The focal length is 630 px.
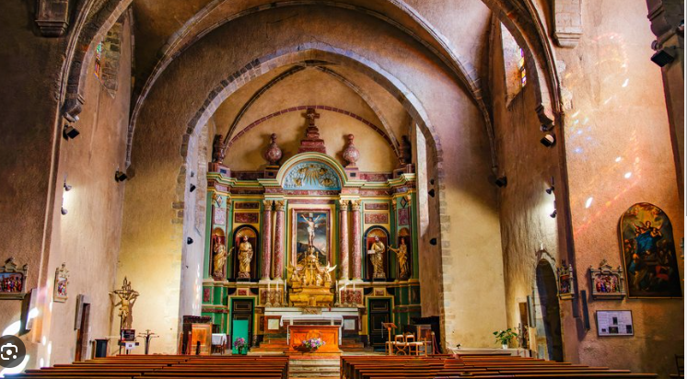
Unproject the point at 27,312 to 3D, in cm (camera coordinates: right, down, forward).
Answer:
(-494, 192, 991)

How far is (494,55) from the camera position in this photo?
1495cm

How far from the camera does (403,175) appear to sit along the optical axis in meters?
20.5

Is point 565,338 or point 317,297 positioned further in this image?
point 317,297

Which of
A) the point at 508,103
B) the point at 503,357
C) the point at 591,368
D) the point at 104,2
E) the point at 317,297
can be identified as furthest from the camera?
the point at 317,297

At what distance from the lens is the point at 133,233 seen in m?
14.4

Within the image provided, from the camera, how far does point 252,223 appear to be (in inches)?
855

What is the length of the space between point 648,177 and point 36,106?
10.2m

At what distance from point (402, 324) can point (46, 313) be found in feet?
40.1

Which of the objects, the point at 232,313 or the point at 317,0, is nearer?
the point at 317,0

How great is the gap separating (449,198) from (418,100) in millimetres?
2540

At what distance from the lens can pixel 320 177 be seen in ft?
72.4

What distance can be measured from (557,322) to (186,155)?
29.3ft

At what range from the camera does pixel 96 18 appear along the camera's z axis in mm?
11344

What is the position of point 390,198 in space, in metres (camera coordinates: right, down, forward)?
(1.63, 0.30, 21.88)

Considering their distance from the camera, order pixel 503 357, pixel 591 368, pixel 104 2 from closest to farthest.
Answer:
pixel 591 368
pixel 503 357
pixel 104 2

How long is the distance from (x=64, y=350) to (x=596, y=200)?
31.8 feet

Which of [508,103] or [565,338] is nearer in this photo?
[565,338]

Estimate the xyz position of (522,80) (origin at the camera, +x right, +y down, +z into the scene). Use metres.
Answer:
(3.87, -2.36, 13.70)

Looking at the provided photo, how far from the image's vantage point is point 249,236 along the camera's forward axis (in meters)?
21.7

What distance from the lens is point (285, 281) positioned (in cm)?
2100

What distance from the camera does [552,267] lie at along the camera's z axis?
11953mm

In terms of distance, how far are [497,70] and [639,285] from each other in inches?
252
